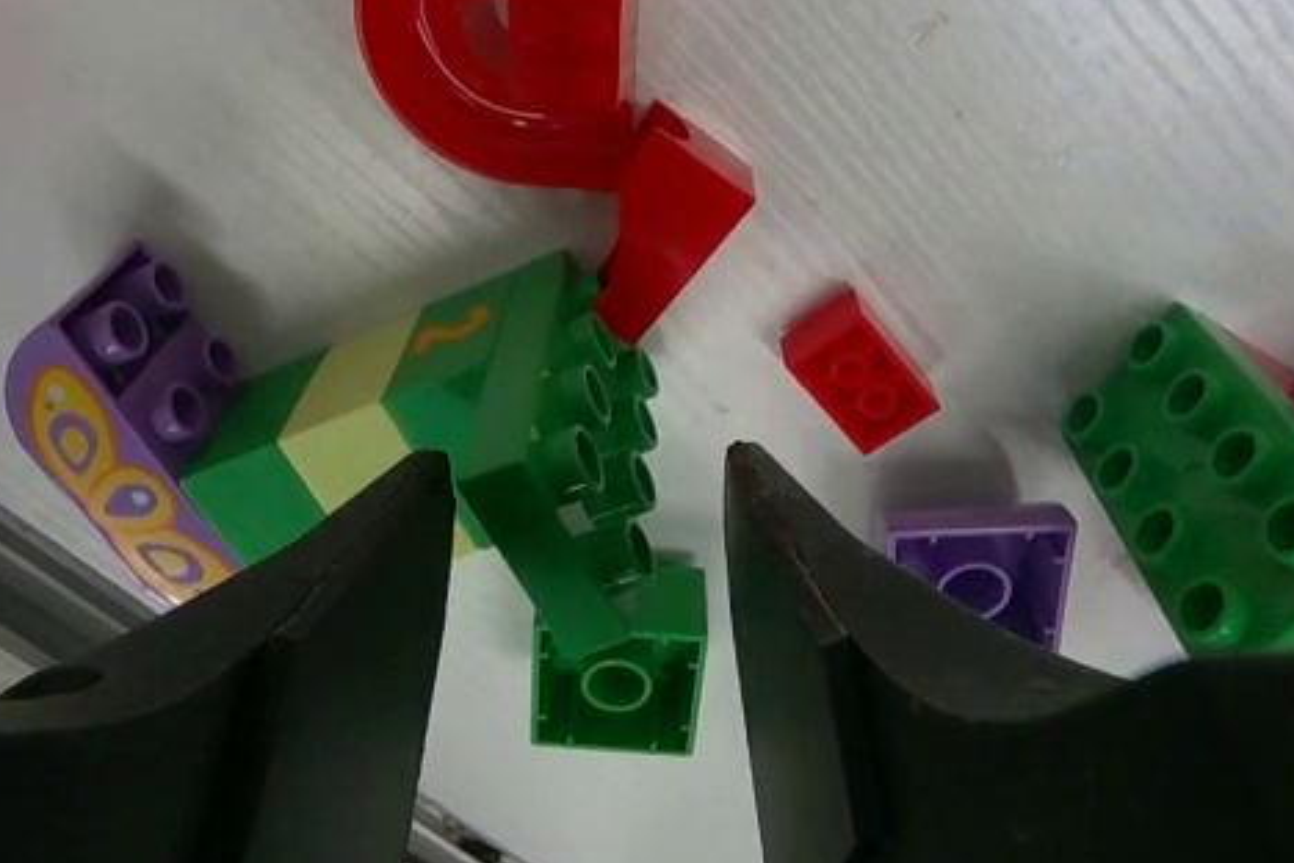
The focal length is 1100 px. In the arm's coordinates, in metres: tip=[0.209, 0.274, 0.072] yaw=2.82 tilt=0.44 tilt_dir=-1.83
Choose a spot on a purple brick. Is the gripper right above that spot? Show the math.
Purple brick: at (1002, 562)
Going straight down, the gripper lands at: (586, 469)
Error right in the image ≈ 0.069 m
Error up in the image ≈ -0.036 m
Image right, in the arm's axes = (cos(yaw), sin(yaw)) = (cos(2.82), sin(2.82)) = (-0.949, 0.316)
Image up, in the arm's axes = (-sin(yaw), cos(yaw)) = (-0.316, -0.949)
Move = error right × image right + error up × image up = 0.069 × (-0.949, 0.316) + (-0.036) × (-0.316, -0.949) = (-0.054, 0.056) m
New position = tip + move = (0.209, 0.274) + (-0.054, 0.056) = (0.155, 0.330) m
Distance to move = √((-0.054)² + 0.056²) = 0.078 m
Lined up (within 0.02 m)? 0.078 ≥ 0.02, so no
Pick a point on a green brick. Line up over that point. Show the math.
Green brick: at (1262, 543)
Going straight down, the gripper lands at: (586, 469)
Error right in the image ≈ 0.089 m
Error up in the image ≈ -0.006 m
Image right, in the arm's axes = (cos(yaw), sin(yaw)) = (cos(2.82), sin(2.82)) = (-0.949, 0.316)
Image up, in the arm's axes = (-sin(yaw), cos(yaw)) = (-0.316, -0.949)
Move = error right × image right + error up × image up = 0.089 × (-0.949, 0.316) + (-0.006) × (-0.316, -0.949) = (-0.083, 0.034) m
New position = tip + move = (0.209, 0.274) + (-0.083, 0.034) = (0.126, 0.308) m
Distance to move = √((-0.083)² + 0.034²) = 0.090 m
Already lined up (within 0.02 m)? 0.090 ≥ 0.02, so no
